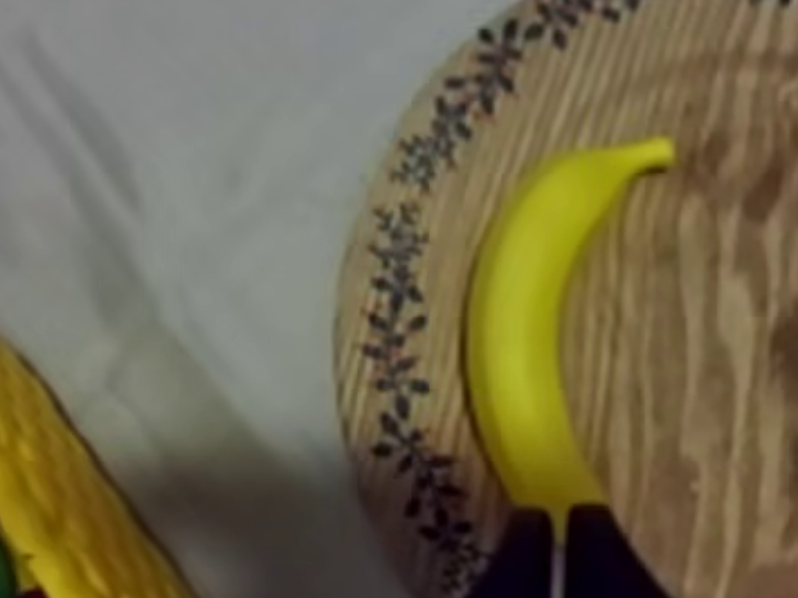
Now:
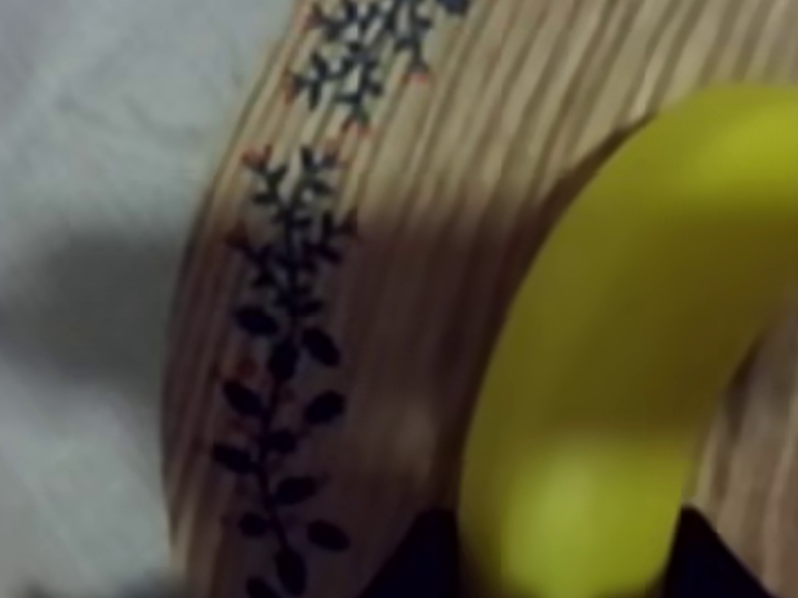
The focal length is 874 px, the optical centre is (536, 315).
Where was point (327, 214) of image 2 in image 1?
[414, 232]
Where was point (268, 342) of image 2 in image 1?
[388, 294]
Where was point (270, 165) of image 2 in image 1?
[385, 212]
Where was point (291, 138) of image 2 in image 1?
[394, 199]
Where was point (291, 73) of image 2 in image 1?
[392, 171]
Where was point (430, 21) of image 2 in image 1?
[455, 143]
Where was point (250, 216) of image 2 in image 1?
[377, 236]
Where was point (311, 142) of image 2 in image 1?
[404, 200]
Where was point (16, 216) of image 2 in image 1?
[245, 251]
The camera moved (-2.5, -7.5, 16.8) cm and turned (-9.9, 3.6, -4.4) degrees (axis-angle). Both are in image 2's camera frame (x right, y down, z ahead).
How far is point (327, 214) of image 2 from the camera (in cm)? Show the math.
Match in image 1: (414, 232)
Lens distortion: small
With the camera's turn undone = (414, 232) rotated by (9.9, -3.6, 4.4) degrees = (365, 62)
Parallax in y = 62 - 214 = -152 px
Pixels from centre = 62 - 315 = -253 px
Depth = (focal length · move down - pixels from centre · move ahead) / parallax = (874 · (-7.5) - (-253) · 16.8) / (-152) = (-6555 - (-4250.4)) / (-152) = -2304.6 / (-152) = 15.2 cm
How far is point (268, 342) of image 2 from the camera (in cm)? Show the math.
Match in image 1: (388, 294)
Lens distortion: too large to triangulate
Depth ≈ 15.7 cm
